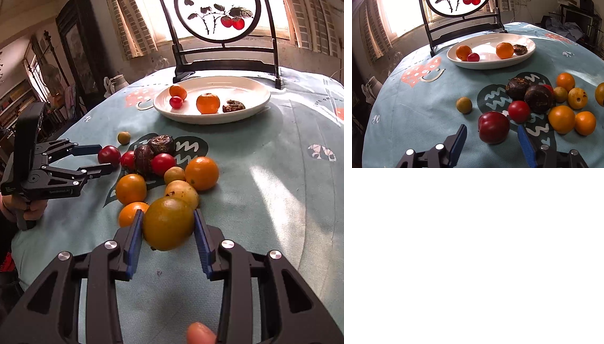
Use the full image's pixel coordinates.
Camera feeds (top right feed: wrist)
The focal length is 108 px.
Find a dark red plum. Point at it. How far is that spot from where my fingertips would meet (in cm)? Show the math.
Where the fingertips would meet: pixel (491, 126), depth ≈ 13.1 cm
Dark red plum: pixel (493, 127), depth ≈ 11.0 cm
Ahead = object depth - fingertip depth = 11.0 - 13.1 = -2.1 cm
Right of the fingertips ≈ 0.2 cm
Down from the fingertips ≈ -0.4 cm
Distance = √(ahead² + right² + down²) = √((-2.1)² + 0.2² + (-0.4)²) = 2.1 cm
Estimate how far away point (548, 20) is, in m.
0.828
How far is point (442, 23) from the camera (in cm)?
77.2
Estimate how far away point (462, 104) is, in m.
0.156
